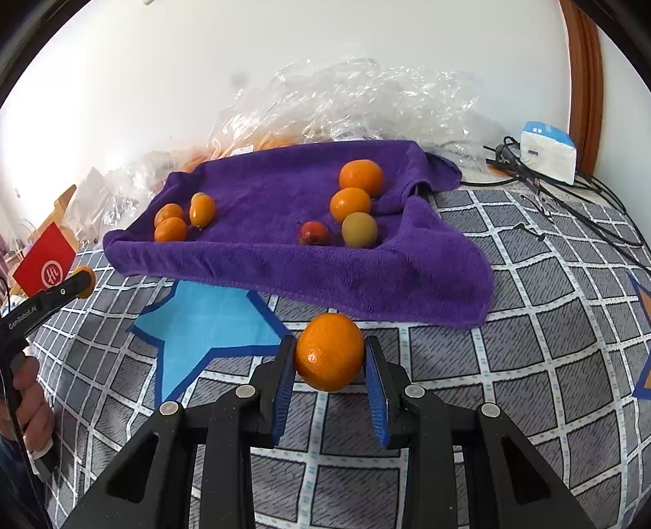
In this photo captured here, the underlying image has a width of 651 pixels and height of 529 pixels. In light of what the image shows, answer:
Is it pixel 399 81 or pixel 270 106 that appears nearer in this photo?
pixel 399 81

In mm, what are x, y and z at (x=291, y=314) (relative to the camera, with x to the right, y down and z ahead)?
(-22, 32, 160)

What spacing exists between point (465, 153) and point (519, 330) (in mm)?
269

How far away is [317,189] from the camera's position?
10.65 inches

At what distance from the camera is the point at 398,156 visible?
25.9cm

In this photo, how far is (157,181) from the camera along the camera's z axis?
0.357m

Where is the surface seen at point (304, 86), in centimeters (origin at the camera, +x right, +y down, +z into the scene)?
(-3.6, -29.8, 35.1)

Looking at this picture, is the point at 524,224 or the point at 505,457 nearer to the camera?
the point at 505,457

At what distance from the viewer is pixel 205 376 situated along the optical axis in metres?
0.137

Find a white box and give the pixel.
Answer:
[547,151]

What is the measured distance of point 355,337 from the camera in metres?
0.107

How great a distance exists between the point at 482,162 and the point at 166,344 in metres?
0.397

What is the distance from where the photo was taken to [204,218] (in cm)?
25.3

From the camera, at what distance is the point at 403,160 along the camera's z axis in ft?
0.821

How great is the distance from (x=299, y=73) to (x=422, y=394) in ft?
1.537

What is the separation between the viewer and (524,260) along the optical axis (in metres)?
0.144

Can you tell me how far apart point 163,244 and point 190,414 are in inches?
6.85

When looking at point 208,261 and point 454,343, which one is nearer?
point 454,343
